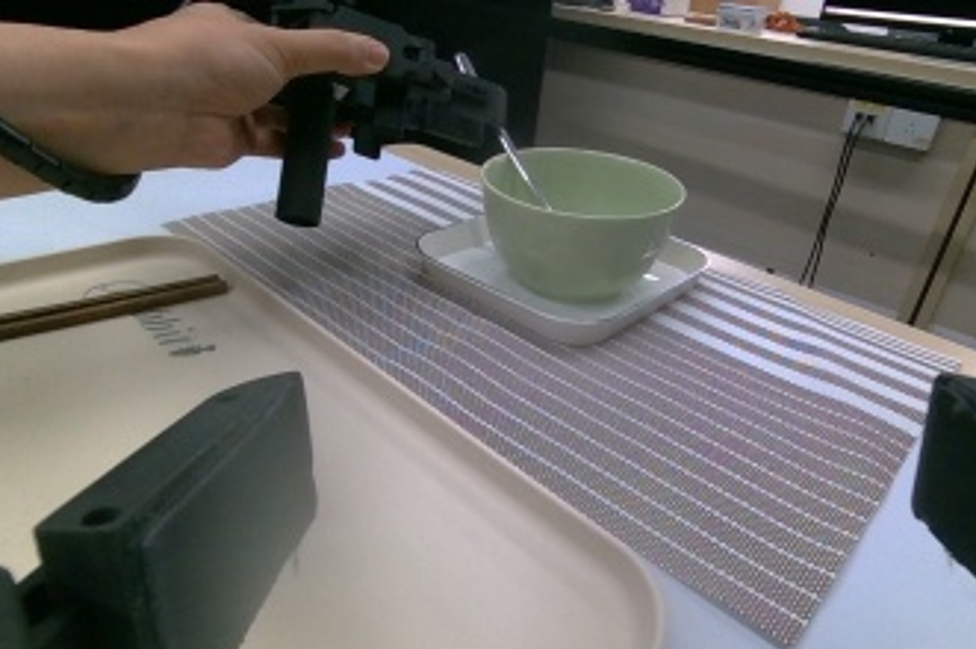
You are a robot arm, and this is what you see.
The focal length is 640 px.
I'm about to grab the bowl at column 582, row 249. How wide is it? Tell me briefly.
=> About 10.0 centimeters across.
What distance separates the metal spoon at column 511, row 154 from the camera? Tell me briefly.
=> Around 40.0 centimeters.
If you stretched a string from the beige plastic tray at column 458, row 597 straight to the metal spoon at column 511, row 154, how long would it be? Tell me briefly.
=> It comes to 28.1 centimeters.
